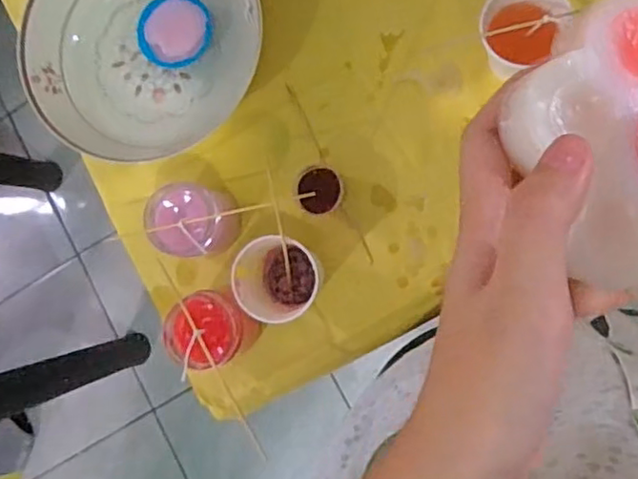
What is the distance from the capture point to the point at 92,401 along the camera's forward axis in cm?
154.1

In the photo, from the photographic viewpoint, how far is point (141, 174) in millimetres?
693

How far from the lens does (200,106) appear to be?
2.092ft

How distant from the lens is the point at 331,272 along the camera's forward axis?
0.611 meters

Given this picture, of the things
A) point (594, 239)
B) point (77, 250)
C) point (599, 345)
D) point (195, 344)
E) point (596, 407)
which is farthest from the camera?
point (77, 250)

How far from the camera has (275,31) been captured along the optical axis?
62.2 centimetres

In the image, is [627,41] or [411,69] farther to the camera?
[411,69]

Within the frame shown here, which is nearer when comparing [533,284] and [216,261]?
[533,284]

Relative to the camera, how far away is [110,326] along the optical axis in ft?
5.320

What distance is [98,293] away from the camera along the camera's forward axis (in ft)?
5.318

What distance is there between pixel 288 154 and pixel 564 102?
433 millimetres

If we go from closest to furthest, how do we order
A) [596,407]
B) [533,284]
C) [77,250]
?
[533,284] → [596,407] → [77,250]

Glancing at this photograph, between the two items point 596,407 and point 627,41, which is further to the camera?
point 596,407

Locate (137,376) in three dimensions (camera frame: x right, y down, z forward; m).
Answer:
(-0.433, 0.323, 1.530)

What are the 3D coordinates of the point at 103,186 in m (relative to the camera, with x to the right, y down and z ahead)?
(-0.232, -0.059, 0.671)

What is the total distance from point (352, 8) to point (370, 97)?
0.094 metres

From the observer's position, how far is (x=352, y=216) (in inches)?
24.02

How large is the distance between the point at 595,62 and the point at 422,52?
410 millimetres

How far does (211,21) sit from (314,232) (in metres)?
0.241

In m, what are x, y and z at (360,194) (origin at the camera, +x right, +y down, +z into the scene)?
(0.042, -0.047, 0.611)

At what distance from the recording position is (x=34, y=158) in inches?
63.75

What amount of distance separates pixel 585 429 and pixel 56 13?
24.18 inches

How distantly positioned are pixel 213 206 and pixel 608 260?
403 mm
